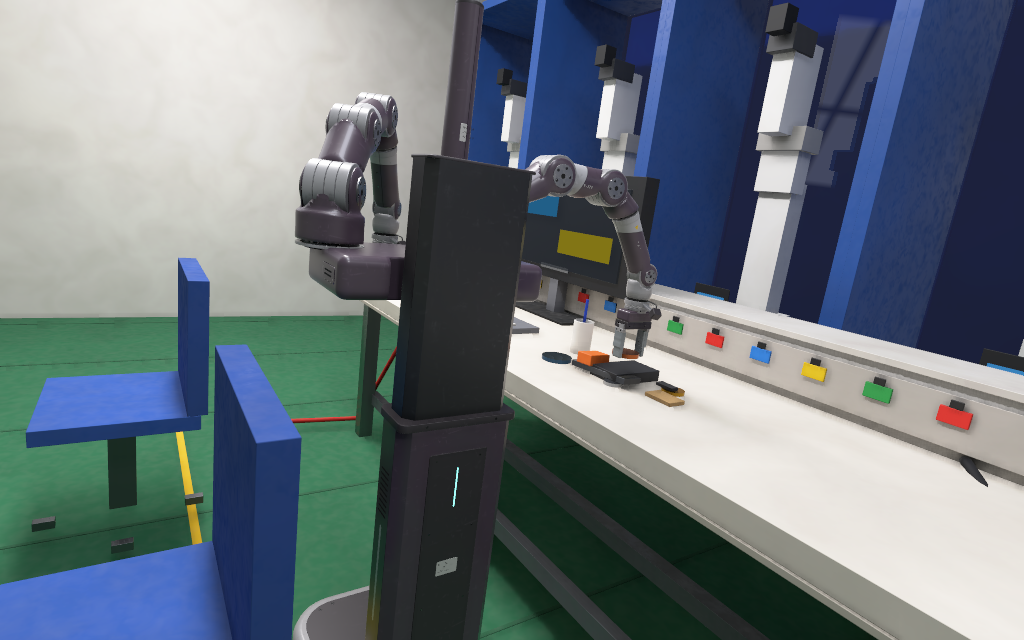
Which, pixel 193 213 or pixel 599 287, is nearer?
pixel 599 287

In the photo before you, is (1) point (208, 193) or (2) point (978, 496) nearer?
(2) point (978, 496)

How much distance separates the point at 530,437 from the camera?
3227 mm

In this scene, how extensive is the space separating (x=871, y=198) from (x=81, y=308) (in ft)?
17.244

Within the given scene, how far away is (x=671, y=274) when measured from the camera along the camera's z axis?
3.027 m

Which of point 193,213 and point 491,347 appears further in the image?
point 193,213

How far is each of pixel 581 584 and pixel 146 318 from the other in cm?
428.4

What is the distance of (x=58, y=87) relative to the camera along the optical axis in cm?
400.9

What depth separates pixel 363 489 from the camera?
96.69 inches

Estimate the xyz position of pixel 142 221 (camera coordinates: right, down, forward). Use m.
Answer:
(-2.963, -0.790, 4.473)

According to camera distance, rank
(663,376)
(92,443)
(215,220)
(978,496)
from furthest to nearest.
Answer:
(215,220) > (92,443) > (663,376) > (978,496)

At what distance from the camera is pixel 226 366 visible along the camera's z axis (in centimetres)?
103.1

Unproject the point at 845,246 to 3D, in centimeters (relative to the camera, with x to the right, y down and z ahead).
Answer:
(118.5, -26.1, 198.2)

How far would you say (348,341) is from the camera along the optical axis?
15.379 feet

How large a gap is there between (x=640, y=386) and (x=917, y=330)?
5.102 feet

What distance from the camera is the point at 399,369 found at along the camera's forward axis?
3.333ft

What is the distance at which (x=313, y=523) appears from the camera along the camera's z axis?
217.0 centimetres

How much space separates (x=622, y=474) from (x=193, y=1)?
4678 mm

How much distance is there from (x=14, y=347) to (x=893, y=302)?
193.47 inches

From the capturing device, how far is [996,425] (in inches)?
49.67

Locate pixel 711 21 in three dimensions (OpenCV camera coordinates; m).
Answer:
(0.980, -1.467, 2.741)

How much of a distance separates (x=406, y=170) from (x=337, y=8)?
4.878 ft

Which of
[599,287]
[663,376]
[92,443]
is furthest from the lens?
[92,443]
